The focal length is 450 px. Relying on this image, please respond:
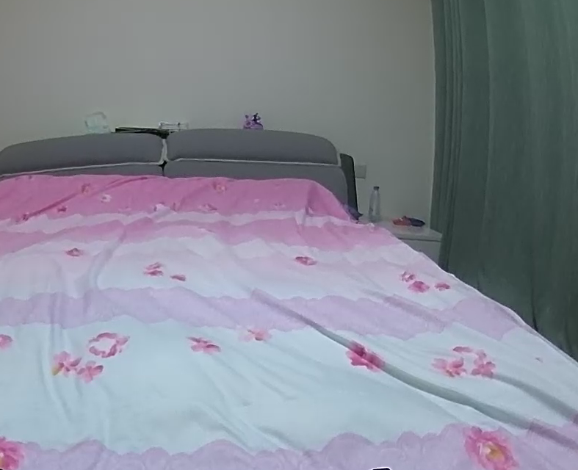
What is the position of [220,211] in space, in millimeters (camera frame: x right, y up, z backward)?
(-237, 85, -1582)

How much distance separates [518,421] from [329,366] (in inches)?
11.00

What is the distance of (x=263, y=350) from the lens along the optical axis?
0.626 m

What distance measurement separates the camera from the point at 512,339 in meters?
0.709

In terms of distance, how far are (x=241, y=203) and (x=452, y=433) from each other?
4.280 feet

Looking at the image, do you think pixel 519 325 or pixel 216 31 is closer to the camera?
pixel 519 325

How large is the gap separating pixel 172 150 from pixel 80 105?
0.645 meters

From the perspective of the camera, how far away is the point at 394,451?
0.451m

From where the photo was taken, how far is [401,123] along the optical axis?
104.18 inches

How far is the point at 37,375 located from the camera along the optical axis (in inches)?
20.08

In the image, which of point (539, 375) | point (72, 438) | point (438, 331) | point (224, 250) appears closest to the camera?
point (72, 438)

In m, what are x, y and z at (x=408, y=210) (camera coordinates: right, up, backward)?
(0.749, 0.177, -2.766)

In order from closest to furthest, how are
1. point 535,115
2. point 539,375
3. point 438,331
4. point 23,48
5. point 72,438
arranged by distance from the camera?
point 72,438 < point 539,375 < point 438,331 < point 535,115 < point 23,48

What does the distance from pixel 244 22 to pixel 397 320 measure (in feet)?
7.168

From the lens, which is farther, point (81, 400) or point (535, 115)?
point (535, 115)

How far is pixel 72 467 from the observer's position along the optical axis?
1.238 ft

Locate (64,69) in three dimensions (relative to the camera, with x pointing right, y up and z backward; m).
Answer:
(-1.183, 1.011, -2.228)

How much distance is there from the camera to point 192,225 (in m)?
1.304

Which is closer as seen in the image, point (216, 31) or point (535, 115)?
point (535, 115)

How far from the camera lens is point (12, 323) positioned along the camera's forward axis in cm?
63.1

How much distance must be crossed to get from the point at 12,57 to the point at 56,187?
3.783 feet

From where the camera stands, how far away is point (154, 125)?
239.5 centimetres

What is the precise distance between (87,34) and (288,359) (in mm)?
2370
